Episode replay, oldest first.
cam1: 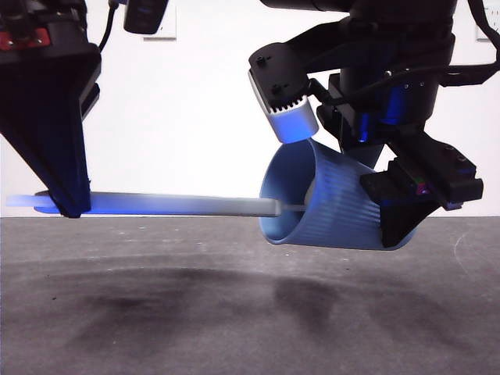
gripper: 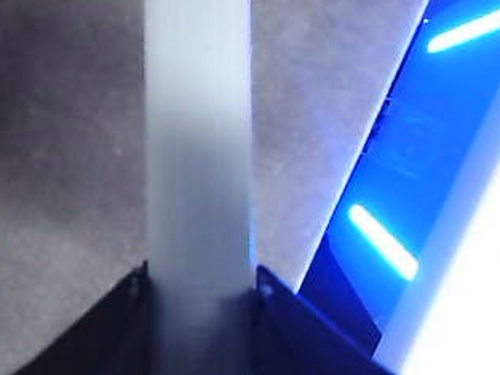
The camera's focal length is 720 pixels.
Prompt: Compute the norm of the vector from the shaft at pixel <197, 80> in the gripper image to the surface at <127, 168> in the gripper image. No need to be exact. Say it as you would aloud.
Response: four inches

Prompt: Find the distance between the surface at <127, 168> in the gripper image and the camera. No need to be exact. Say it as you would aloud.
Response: eight inches

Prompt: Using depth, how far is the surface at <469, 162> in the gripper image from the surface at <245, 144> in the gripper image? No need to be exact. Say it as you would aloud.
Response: six inches

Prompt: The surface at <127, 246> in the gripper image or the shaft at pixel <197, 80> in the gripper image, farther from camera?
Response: the surface at <127, 246> in the gripper image

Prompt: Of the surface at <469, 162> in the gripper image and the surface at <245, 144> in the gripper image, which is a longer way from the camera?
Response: the surface at <469, 162> in the gripper image

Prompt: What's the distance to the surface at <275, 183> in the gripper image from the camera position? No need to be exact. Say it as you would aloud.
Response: nine inches

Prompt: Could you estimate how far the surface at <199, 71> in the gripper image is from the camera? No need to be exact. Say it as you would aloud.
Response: four inches

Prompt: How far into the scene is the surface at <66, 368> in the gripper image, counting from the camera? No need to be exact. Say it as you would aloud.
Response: four inches

